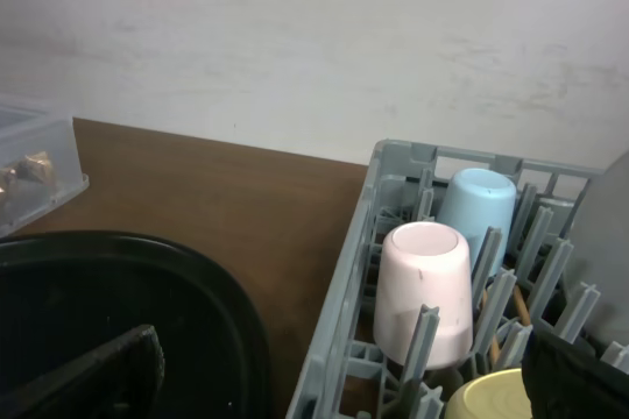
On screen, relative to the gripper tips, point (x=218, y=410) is lower.
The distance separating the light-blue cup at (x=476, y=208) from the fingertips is 10.4 in.
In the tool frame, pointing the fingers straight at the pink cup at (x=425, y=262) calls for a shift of 2.1 in right and 2.3 in down.
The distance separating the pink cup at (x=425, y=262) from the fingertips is 6.0 in.
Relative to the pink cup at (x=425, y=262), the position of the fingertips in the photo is lower.
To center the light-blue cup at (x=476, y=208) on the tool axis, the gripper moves 4.6 in right and 2.6 in down.
